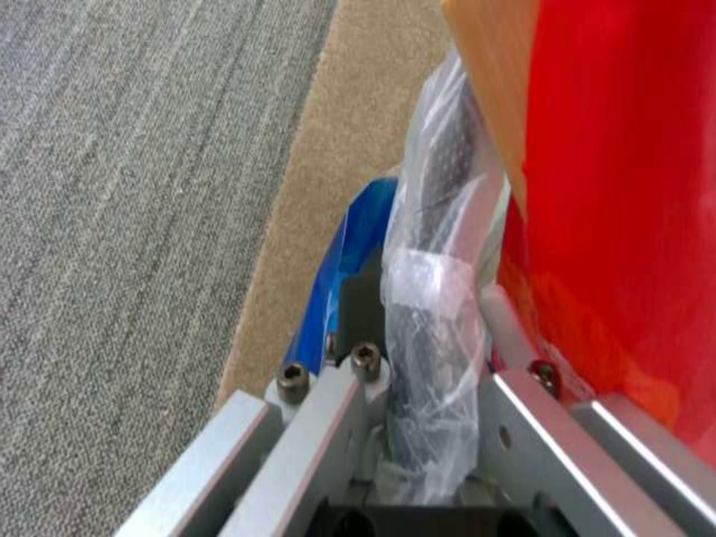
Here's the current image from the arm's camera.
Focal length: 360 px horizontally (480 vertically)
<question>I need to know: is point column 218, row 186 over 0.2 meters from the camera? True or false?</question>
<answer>true</answer>
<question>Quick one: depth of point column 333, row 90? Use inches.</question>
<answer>roughly 19.1 inches</answer>
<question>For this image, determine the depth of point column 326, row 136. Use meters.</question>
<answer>roughly 0.464 meters</answer>
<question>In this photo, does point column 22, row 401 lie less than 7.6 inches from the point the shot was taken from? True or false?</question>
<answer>false</answer>
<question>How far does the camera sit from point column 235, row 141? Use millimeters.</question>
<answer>roughly 440 millimeters</answer>
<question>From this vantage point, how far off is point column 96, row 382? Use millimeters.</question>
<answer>roughly 345 millimeters</answer>
